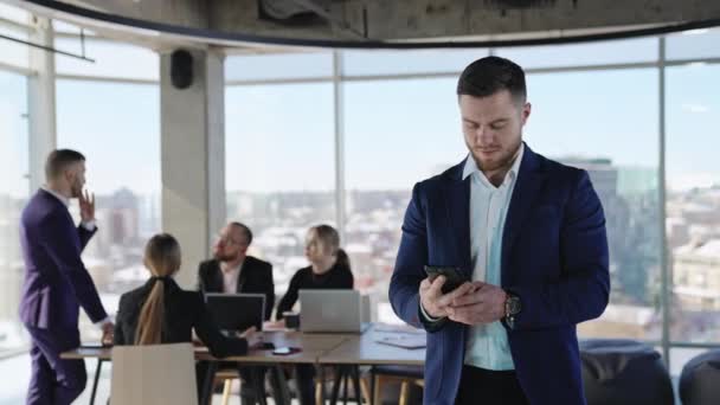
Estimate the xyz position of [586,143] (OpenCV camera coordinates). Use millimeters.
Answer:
(2575, -665, 9523)

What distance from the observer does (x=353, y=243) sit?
10.5 meters

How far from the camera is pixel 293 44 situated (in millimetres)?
7055

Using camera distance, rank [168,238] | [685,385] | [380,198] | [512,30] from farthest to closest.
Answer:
[380,198], [512,30], [685,385], [168,238]

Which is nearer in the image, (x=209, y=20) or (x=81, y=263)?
(x=81, y=263)

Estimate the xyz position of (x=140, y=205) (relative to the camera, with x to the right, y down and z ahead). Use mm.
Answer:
(-2903, 39, 11086)

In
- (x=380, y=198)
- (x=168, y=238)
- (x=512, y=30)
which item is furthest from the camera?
(x=380, y=198)

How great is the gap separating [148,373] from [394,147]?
6328mm

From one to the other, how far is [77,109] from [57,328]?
6097 millimetres

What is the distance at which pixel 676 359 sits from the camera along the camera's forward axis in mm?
9336

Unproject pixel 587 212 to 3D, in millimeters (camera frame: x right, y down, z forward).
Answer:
(500, 22, 1841)

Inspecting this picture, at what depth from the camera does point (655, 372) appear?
20.9 ft

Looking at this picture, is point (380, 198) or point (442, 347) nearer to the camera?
point (442, 347)

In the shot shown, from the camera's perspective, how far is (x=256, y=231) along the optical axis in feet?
34.8

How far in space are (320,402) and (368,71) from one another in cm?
522

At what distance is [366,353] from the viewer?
16.4ft

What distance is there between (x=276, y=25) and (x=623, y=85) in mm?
3915

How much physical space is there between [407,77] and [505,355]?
8407 millimetres

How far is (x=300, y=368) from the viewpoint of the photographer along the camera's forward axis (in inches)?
227

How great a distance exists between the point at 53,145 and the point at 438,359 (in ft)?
31.6

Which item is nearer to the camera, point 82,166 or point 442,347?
point 442,347

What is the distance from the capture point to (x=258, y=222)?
10.6 meters

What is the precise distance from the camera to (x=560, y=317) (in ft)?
5.85
